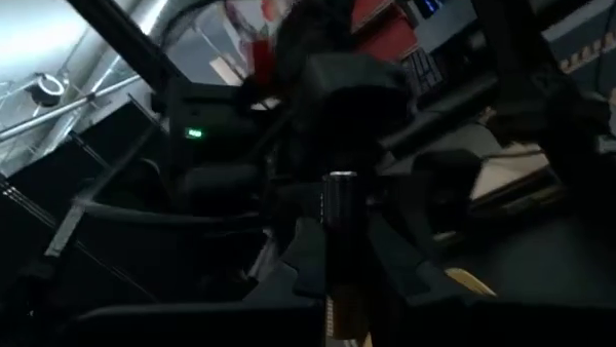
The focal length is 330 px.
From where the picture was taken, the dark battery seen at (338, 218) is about 0.1 metres away.
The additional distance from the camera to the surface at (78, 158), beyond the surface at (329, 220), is 2.0 metres.
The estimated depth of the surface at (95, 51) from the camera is 4.0 metres.
